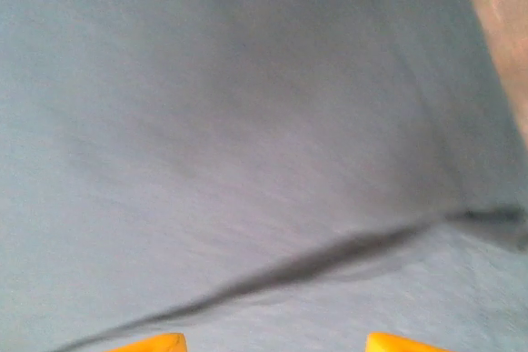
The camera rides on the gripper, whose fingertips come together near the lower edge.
Operator: Report the depth value at the cloth at (253, 182).
[1] 498 millimetres [2] 203 millimetres [3] 130 millimetres [4] 318 millimetres
Robot: 3
Operator: lateral delta fingertips to the cloth at (253, 182)
Robot: 8 millimetres left
